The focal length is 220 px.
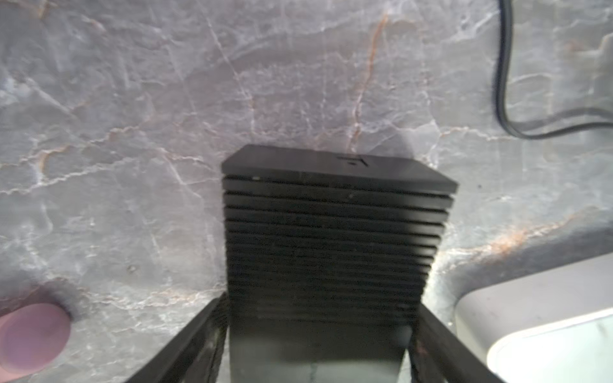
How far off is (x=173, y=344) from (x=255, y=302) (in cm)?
2.5

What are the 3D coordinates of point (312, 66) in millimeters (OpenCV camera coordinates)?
(2, -41, 75)

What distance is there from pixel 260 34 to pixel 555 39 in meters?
0.101

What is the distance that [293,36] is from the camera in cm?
7.2

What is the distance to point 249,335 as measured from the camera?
7.8cm

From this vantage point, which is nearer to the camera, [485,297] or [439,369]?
[439,369]

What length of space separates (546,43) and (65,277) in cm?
21.3

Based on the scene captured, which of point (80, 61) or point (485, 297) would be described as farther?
point (485, 297)

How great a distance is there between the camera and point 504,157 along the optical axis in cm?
8.4

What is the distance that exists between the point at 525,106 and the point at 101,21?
15.0 centimetres

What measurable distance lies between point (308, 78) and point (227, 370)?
0.143 metres

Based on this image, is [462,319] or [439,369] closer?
[439,369]

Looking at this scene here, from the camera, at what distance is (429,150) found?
84mm

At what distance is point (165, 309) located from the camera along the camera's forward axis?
0.354 ft

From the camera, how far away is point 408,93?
0.077m

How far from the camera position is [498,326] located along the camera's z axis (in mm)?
88

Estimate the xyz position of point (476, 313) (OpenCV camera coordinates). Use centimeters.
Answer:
(7.7, 5.2, 9.8)

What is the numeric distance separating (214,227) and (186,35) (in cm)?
6.7

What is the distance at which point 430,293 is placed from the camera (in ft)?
0.342

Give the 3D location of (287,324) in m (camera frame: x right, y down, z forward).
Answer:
(-0.006, 0.043, 0.076)

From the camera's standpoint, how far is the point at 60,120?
0.265ft
